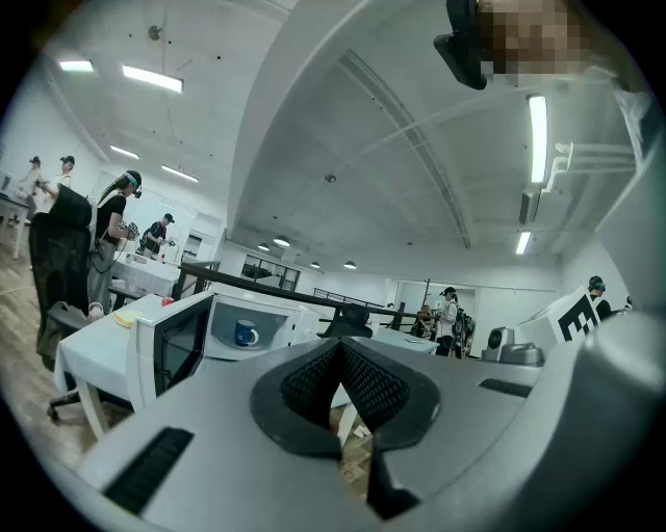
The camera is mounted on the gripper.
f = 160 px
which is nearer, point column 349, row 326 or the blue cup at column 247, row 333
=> blue cup at column 247, row 333
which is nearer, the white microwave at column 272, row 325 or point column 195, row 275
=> white microwave at column 272, row 325
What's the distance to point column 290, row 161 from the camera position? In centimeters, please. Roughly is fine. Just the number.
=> 288
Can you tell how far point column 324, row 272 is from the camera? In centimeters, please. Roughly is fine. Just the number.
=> 579
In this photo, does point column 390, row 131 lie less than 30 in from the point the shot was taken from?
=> No
